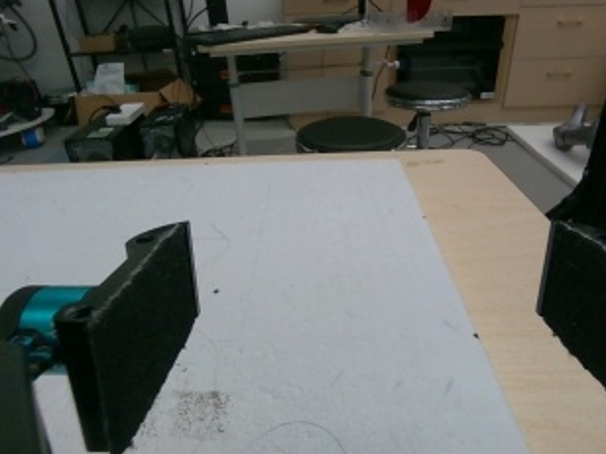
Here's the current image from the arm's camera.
The camera is separated from the spot at pixel [18, 191] by 40.5 cm.
Measured from the camera, the closer of the spot at pixel [85, 225] and the spot at pixel [555, 301] is the spot at pixel [555, 301].
Seen from the camera, the spot at pixel [439, 403] lies at a depth of 18.2 cm.
From where the picture was taken, the spot at pixel [111, 40] is about 287.9 cm away.
The spot at pixel [349, 415] has a depth from the camera of 17.9 cm.
The range from the camera to the spot at pixel [213, 185] is 39.2 cm.
